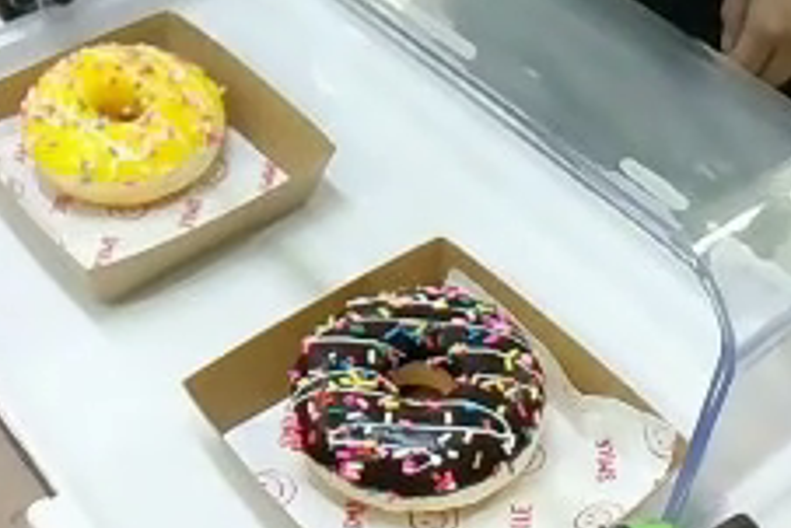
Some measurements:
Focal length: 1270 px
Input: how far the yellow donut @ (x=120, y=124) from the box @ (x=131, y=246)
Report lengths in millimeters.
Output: The distance is about 63 mm.
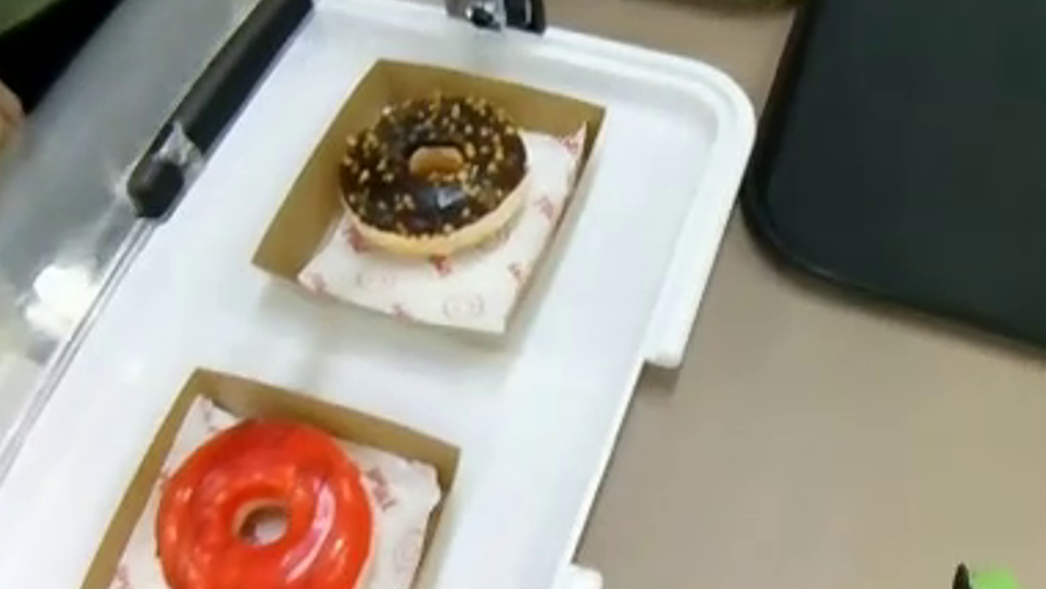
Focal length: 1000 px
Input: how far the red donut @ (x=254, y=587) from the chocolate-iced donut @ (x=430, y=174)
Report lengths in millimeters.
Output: The distance is about 217 mm.
